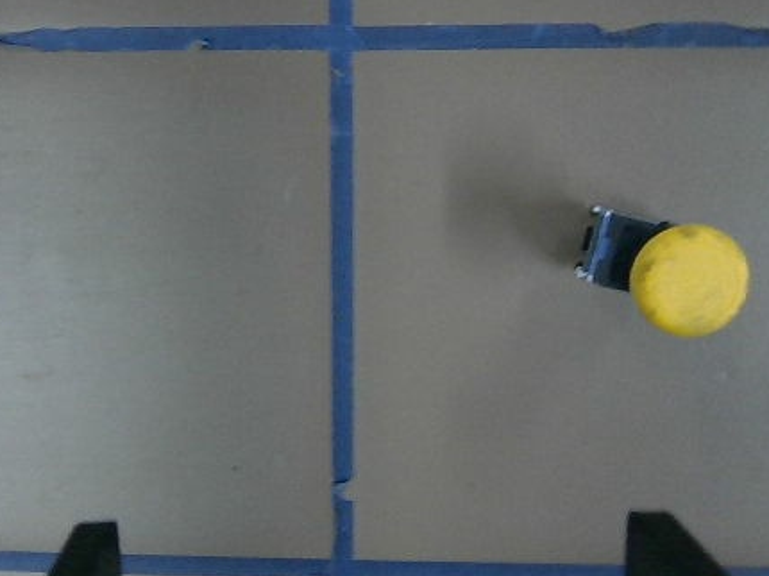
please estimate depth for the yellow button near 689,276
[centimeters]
Approximately 28.0 centimeters.
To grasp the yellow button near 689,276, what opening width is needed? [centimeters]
Looks like 3.9 centimeters.
